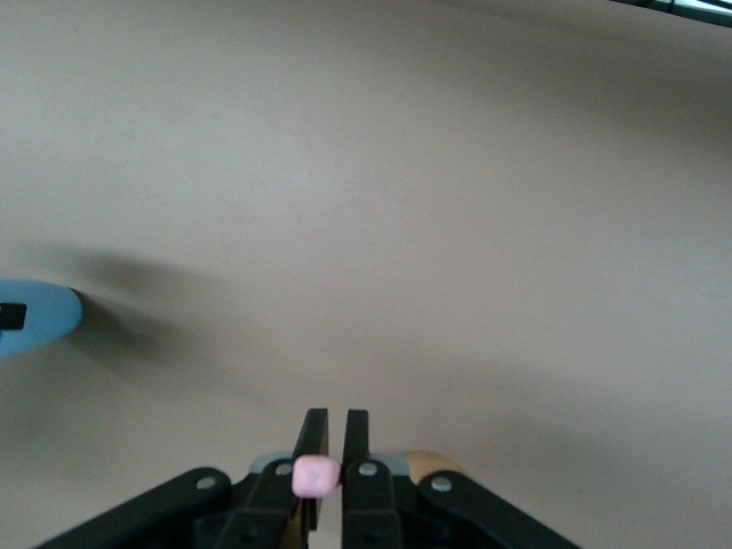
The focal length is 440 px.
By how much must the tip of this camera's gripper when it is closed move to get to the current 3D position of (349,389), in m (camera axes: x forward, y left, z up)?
(0.292, 0.009, -0.057)

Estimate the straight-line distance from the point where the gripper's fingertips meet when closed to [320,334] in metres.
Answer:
0.296

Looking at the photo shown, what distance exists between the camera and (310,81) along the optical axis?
45.2 cm

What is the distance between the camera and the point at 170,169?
1.544 feet

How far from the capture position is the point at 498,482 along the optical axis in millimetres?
441

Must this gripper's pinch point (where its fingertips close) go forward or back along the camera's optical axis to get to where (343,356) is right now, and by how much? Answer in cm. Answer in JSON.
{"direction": "forward", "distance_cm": 29.1}

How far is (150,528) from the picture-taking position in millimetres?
94

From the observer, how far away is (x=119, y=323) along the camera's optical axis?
481mm

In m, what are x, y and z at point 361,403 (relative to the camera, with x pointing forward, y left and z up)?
(0.454, 0.007, -0.130)

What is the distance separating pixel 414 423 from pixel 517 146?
11.59 inches

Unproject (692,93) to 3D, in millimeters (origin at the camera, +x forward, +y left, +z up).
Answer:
(414, -305, 173)

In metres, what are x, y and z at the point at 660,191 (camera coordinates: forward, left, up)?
(0.419, -0.278, 0.081)

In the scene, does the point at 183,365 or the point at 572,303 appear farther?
the point at 183,365

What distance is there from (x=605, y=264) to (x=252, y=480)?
0.408 metres

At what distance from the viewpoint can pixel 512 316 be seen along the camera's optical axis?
1.431ft

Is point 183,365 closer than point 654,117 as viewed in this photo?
No

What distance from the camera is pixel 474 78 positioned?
1.427 ft

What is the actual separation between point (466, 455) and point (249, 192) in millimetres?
349

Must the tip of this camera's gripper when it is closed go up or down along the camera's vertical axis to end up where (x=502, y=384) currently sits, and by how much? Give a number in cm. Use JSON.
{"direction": "down", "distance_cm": 4.8}

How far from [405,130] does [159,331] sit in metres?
0.335

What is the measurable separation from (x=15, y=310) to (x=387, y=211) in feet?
1.151

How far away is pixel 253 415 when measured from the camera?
467mm

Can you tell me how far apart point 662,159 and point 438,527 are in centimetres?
44.4

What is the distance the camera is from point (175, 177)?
1.543ft
